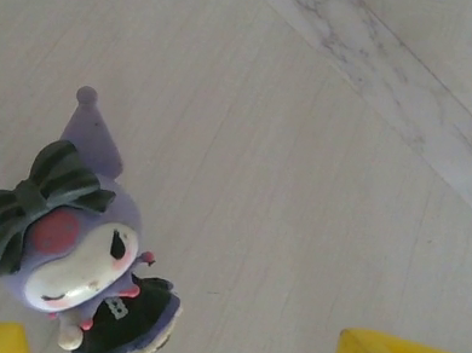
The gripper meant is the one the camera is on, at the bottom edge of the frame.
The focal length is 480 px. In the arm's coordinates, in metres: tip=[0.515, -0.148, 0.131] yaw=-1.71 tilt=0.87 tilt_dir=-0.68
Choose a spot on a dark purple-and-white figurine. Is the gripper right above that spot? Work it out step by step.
Dark purple-and-white figurine: pixel (57, 237)
Going straight down, the gripper lands at: (139, 341)
Error right in the picture: about -0.023 m
Error up in the picture: about 0.023 m
Picture right, in the arm's axes = (cos(yaw), sin(yaw)) = (cos(-1.71), sin(-1.71)) = (-0.139, -0.990)
Picture up, in the arm's axes = (-sin(yaw), cos(yaw)) = (0.990, -0.139)
Move = error right * picture right + error up * picture up = -0.023 * (-0.139, -0.990) + 0.023 * (0.990, -0.139) = (0.026, 0.020) m
Target = tip + move = (0.515, -0.148) + (0.026, 0.020) = (0.541, -0.128) m
Distance to move = sqrt(0.026^2 + 0.020^2) = 0.033 m
Lined up (within 0.02 m)? 0.033 >= 0.02, so no
